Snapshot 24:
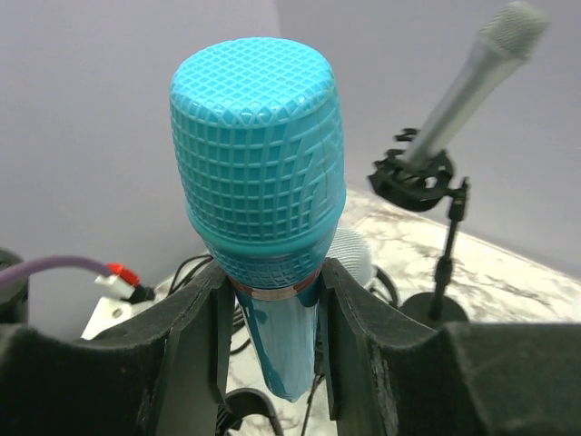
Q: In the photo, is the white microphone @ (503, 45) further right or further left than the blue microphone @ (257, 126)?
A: right
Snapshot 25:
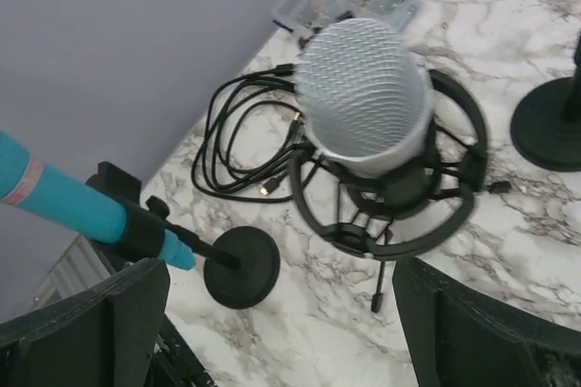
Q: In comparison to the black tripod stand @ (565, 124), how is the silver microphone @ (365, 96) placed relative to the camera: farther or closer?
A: closer
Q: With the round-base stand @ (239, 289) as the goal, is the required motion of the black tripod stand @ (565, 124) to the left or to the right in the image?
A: left
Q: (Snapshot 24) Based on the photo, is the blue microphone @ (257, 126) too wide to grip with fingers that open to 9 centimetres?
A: No.
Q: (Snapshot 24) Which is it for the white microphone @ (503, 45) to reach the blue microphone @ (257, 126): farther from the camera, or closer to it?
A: closer
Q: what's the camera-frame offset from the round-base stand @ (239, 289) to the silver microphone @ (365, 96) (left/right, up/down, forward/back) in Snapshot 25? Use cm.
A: 9.5 to the right, 13.3 up, 38.0 back
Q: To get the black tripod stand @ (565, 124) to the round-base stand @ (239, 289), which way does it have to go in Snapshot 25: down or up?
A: down
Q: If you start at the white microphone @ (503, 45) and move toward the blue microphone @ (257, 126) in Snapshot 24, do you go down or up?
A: down
